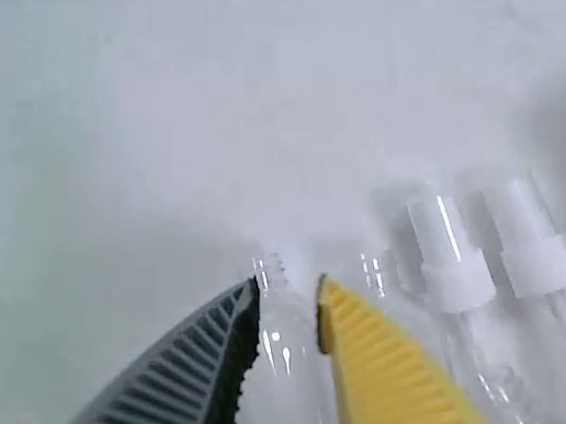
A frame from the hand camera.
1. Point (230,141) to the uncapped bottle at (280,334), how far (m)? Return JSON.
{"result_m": 0.090}
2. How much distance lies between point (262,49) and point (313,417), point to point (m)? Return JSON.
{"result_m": 0.163}
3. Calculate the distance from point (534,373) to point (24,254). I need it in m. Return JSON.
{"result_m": 0.247}
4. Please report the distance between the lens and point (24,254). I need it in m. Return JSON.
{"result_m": 0.263}
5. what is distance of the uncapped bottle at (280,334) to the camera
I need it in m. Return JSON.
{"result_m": 0.220}
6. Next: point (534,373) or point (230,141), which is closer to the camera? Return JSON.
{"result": "point (534,373)"}
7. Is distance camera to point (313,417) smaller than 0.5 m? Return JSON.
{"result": true}
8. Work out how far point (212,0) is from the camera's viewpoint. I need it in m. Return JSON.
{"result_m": 0.223}
